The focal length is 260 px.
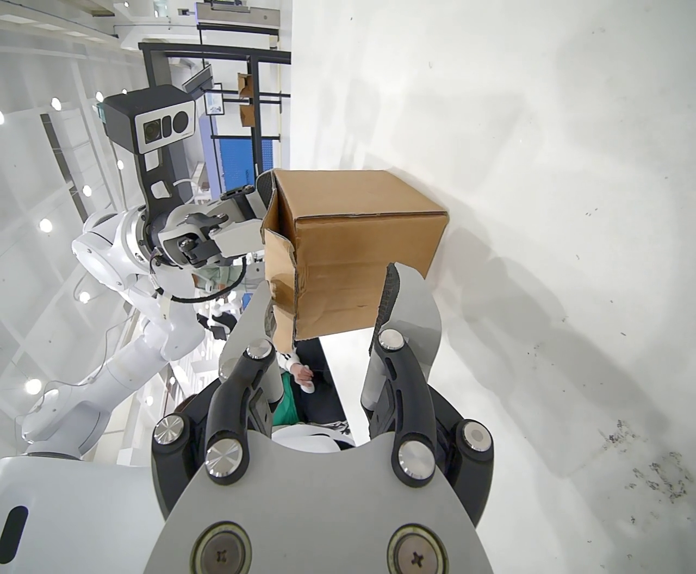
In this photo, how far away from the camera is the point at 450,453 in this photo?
66 mm

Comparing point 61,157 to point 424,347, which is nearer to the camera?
point 424,347

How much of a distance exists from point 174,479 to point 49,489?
0.510 meters

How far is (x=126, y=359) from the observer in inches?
20.78

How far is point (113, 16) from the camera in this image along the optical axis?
388.3cm

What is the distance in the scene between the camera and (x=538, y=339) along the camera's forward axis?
9.3 centimetres

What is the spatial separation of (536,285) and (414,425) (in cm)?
7.2

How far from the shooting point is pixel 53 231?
11.331ft

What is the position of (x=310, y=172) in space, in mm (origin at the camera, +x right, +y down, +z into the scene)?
(-12, -72, 168)

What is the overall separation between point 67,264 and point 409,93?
513.2cm

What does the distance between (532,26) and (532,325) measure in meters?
0.106

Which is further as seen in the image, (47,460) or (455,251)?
(47,460)

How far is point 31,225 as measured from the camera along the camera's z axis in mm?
3147

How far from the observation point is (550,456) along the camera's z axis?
0.299ft

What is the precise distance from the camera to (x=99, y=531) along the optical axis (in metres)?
0.312

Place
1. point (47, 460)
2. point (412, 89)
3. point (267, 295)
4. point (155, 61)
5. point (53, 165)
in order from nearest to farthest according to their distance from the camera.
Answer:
point (267, 295) → point (412, 89) → point (47, 460) → point (155, 61) → point (53, 165)

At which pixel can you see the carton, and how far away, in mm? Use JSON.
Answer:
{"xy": [352, 256], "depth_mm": 130}

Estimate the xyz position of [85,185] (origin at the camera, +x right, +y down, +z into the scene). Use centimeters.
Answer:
(-371.7, -152.6, 390.6)
